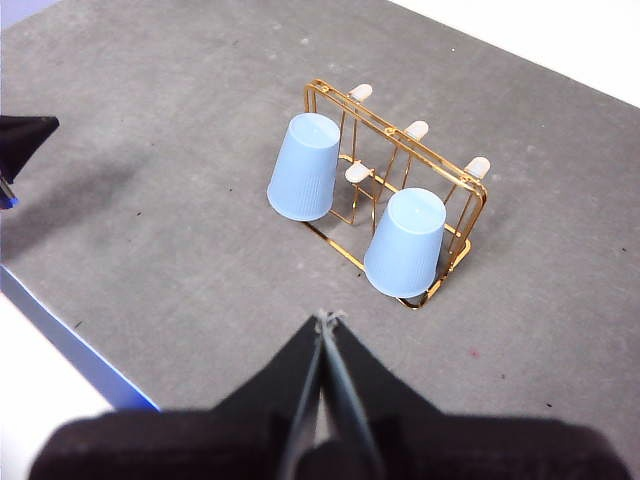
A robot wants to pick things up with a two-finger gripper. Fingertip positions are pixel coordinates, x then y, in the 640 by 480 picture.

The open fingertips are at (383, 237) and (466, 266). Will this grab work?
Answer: No

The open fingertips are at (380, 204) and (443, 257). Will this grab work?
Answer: Yes

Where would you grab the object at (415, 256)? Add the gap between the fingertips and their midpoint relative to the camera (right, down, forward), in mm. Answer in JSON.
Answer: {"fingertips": [[368, 222], [449, 249]], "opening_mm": 83, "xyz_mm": [80, -2, 445]}

